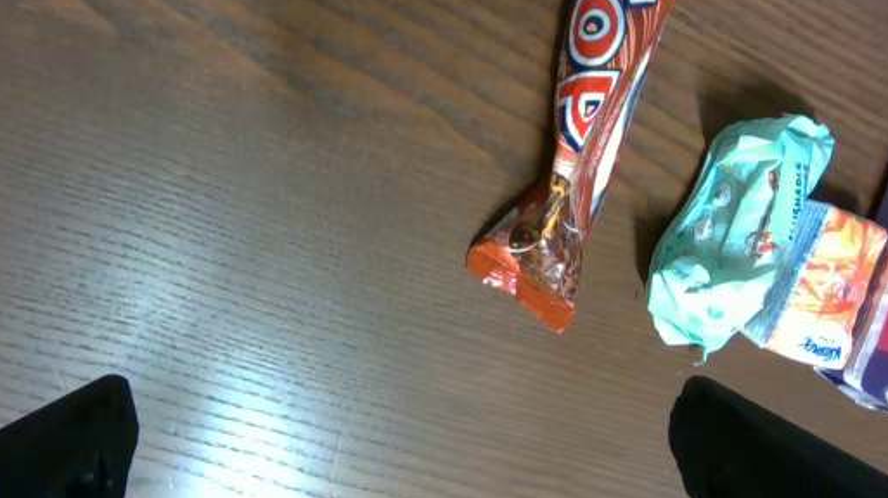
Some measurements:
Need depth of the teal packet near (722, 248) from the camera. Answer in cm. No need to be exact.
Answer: 24 cm
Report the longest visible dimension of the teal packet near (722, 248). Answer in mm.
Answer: 109 mm
